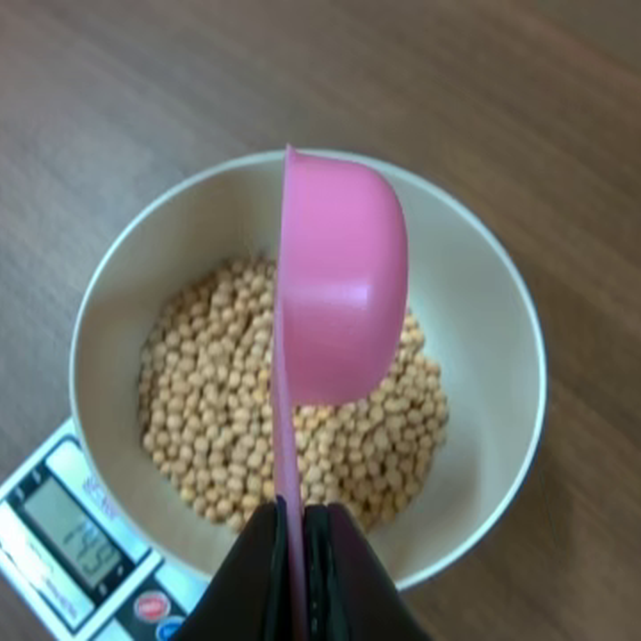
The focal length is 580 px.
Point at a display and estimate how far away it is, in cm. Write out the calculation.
Position in the image: (86, 549)
Edges: (36, 491), (106, 572)
Size in pixels = sqrt((106 - 36)^2 + (572 - 491)^2) = 107 px
Real size: about 4.9 cm
Distance from the camera = focal length * real size / size in pixels = 580 * 4.9 / 107 = 26.6 cm
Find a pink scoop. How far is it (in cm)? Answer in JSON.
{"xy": [342, 246], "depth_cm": 13.2}
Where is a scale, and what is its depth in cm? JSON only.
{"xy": [102, 588], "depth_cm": 24.8}
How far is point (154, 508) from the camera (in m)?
0.20
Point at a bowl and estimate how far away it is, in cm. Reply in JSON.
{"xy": [209, 223], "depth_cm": 24.5}
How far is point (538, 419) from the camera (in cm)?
19.3
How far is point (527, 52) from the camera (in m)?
0.40
